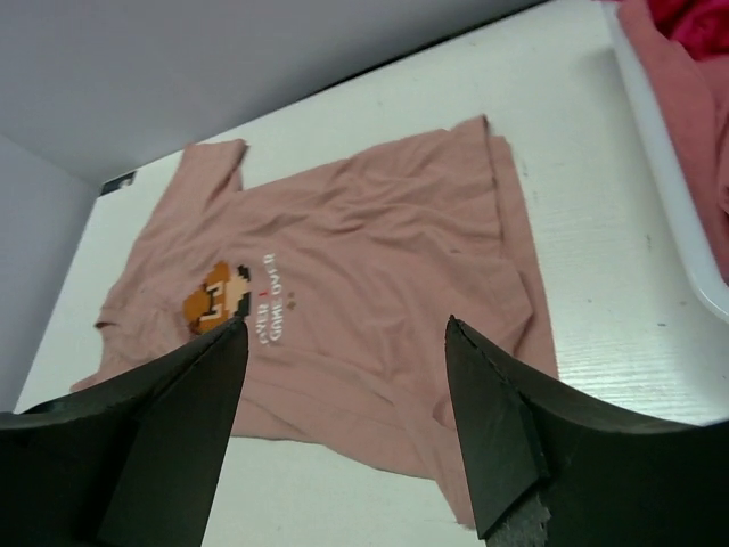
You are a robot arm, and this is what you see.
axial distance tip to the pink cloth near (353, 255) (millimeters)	248
